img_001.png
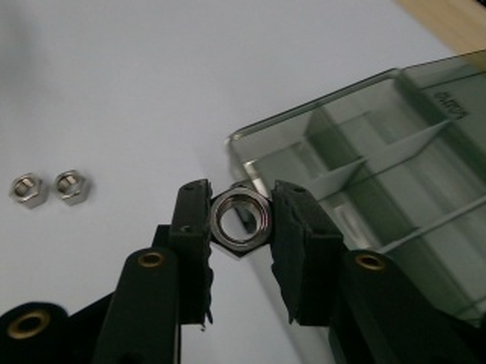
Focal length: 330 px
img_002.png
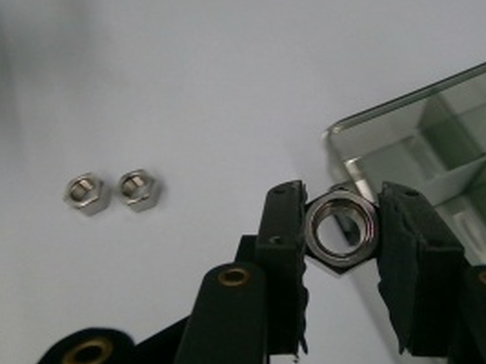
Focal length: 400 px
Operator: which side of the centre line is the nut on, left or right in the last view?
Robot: Left.
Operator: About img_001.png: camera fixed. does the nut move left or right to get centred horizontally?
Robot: Right.
